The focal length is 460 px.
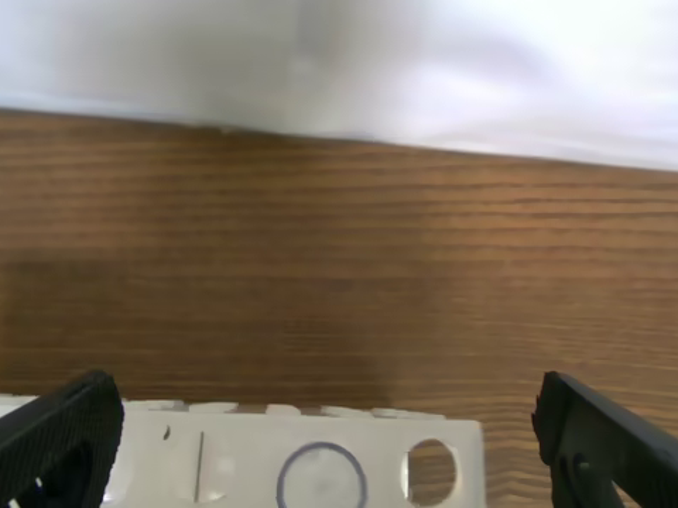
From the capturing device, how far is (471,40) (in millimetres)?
194

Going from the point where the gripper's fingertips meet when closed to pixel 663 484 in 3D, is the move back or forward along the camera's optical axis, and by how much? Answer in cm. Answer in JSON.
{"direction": "back", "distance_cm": 3.6}

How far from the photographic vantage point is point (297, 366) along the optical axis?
217mm

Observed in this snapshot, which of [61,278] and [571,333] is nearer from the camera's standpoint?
[61,278]

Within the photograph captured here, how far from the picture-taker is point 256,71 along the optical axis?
0.21 meters

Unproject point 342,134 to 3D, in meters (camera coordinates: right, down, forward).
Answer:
(0.002, -0.067, 0.259)

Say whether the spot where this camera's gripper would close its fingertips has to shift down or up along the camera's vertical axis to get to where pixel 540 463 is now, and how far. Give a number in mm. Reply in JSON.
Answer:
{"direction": "down", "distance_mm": 69}

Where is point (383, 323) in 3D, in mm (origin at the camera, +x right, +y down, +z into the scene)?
(22, 35, 230)

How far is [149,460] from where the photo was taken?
0.12 metres

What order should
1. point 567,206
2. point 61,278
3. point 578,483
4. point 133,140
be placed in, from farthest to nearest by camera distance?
point 567,206 > point 133,140 > point 61,278 > point 578,483

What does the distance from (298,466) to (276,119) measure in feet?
0.59

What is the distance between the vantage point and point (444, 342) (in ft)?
0.76

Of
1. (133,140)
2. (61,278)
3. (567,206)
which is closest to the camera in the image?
(61,278)

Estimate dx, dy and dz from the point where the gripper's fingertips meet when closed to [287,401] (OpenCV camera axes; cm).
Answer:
(-2.1, 3.7, 11.3)

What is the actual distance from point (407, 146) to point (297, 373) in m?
0.14

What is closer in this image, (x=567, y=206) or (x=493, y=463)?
(x=493, y=463)

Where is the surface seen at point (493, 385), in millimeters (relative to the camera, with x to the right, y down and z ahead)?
(76, 65, 229)

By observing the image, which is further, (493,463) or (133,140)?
(133,140)

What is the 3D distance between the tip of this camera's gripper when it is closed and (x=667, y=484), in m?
0.06

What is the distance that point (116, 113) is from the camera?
24.3 cm

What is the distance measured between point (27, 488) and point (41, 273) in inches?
6.88

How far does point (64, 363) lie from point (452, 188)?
213 mm

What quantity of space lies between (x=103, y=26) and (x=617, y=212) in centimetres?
28.1

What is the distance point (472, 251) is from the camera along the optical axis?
0.818 ft

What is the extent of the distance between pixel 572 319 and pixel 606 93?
0.11m

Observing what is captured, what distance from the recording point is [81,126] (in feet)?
0.79

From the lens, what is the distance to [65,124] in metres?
0.24
